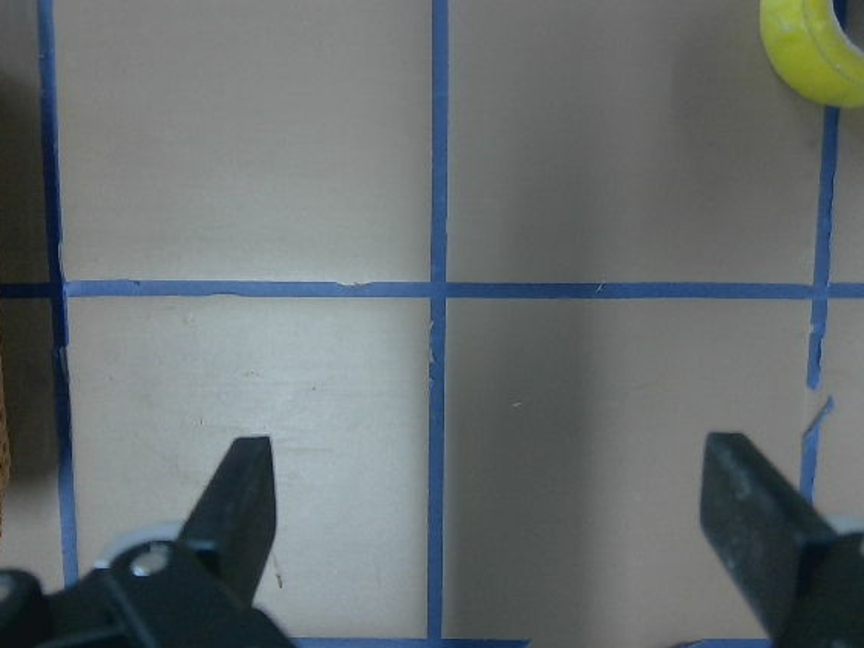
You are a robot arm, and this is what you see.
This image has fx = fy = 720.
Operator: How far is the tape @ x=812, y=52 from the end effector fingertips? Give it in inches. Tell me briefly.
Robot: It's 13.5 inches.
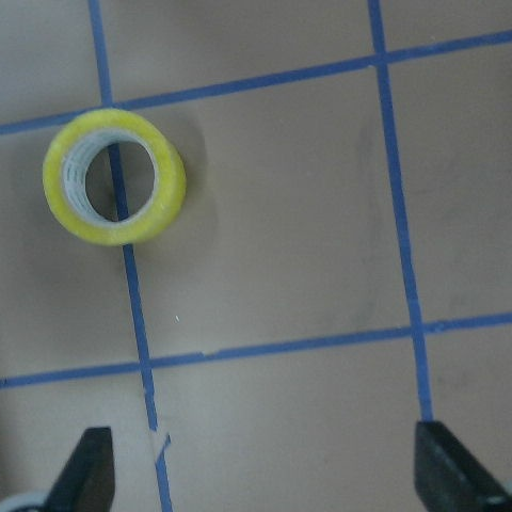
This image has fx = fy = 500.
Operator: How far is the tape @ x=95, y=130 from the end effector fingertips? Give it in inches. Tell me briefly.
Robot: It's 12.3 inches.
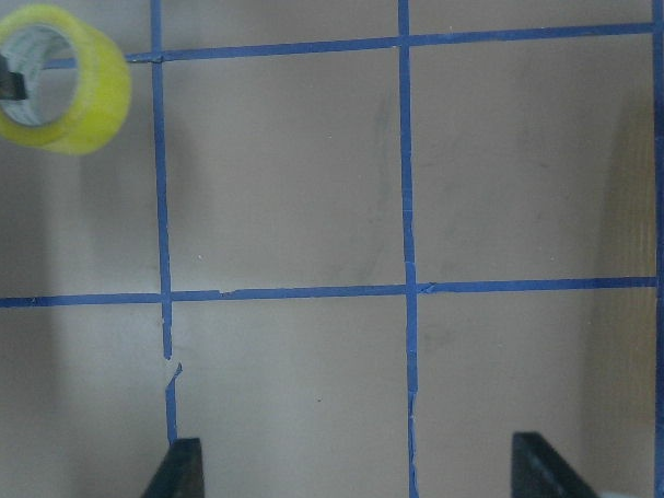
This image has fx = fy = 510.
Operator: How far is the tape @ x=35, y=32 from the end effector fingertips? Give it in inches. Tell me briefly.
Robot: It's 16.7 inches.
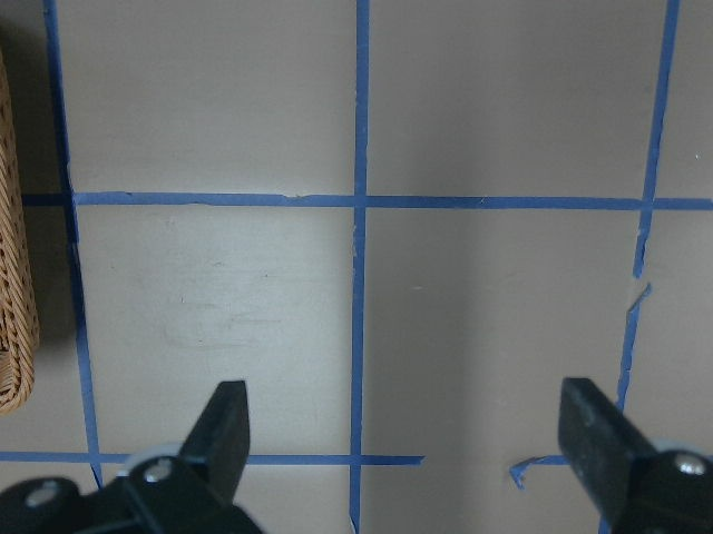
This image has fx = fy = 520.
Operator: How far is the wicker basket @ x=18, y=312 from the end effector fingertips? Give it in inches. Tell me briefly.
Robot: It's 13.6 inches.
